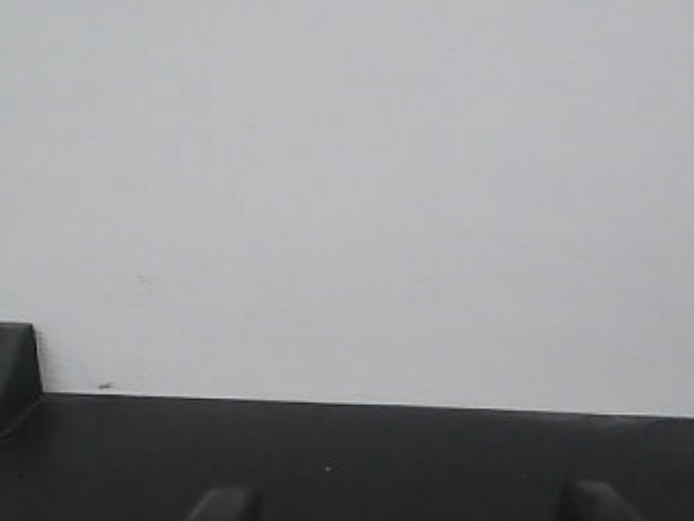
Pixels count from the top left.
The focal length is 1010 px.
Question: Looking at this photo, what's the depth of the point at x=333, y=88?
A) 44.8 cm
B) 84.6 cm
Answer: B

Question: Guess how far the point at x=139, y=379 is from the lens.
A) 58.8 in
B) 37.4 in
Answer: B

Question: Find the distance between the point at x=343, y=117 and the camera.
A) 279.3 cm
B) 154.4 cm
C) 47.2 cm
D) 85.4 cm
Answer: D

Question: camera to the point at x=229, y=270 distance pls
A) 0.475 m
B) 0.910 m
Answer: B

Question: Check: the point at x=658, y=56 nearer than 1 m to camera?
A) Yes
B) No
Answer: A

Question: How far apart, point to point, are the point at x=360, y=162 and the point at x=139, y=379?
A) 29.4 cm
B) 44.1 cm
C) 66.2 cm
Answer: A

